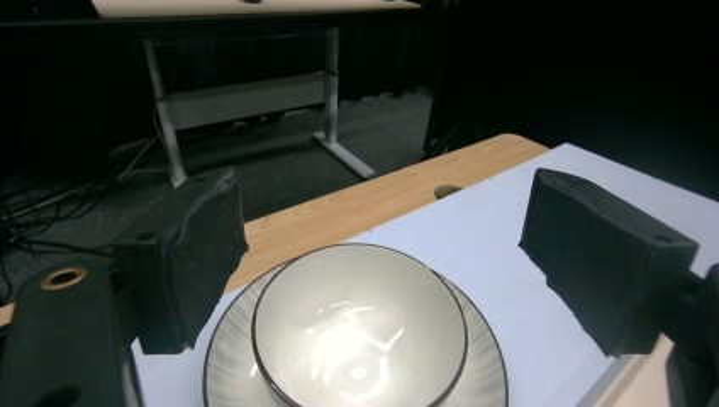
Distance of the surface at (131, 156) from the lens? (in inches) Answer: ~70.0 inches
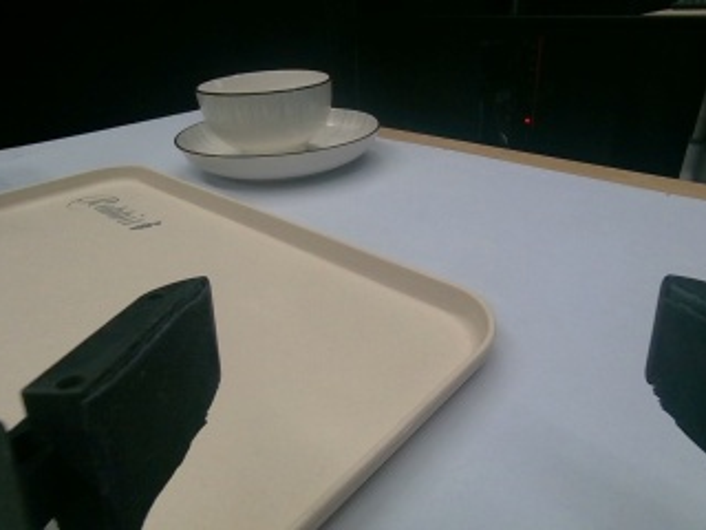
Distance of the surface at (674, 363) from the lens? (in inches) Answer: ~3.1 inches
